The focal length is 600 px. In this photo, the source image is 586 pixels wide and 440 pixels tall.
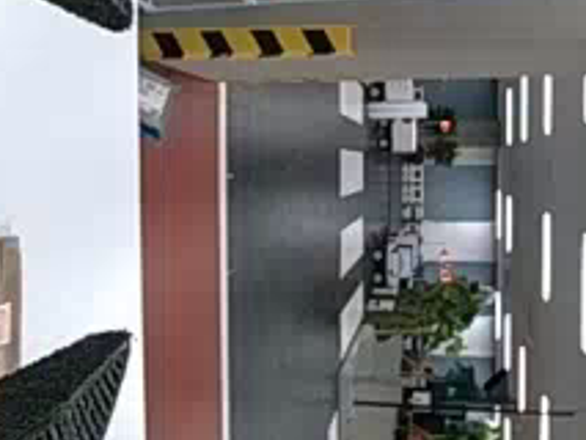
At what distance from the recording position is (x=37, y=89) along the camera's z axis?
1.611ft

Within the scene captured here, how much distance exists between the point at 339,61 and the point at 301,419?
11.600 feet

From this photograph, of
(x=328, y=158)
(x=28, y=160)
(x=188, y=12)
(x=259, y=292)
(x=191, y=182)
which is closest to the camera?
(x=28, y=160)

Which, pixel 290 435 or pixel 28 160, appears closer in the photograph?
pixel 28 160

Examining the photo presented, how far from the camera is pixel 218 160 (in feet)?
10.47

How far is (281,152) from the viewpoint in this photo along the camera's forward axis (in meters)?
4.37

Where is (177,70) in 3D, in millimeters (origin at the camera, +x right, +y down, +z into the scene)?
(-491, -651, 2620)

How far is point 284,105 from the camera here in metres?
4.39

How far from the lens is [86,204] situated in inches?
21.99

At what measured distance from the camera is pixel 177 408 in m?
2.83

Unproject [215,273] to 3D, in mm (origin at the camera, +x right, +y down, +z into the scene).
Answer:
(-388, 275, 3216)

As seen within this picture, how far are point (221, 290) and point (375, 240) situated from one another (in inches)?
281.93

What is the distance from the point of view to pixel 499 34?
1898mm

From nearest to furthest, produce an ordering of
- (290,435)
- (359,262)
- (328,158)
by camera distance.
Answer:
1. (290,435)
2. (328,158)
3. (359,262)

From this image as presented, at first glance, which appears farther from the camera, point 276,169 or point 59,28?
point 276,169

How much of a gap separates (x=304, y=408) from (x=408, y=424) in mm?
9300

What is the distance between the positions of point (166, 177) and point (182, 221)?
0.867 feet

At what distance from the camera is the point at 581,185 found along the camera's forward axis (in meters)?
6.29

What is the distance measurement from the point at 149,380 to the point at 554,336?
264.20 inches

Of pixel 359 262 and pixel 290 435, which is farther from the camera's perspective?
pixel 359 262

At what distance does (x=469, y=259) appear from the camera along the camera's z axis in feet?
39.85

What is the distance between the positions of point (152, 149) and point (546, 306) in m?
7.35

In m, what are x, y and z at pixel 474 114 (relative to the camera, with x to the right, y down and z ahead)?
(3.778, -2.197, 11.920)
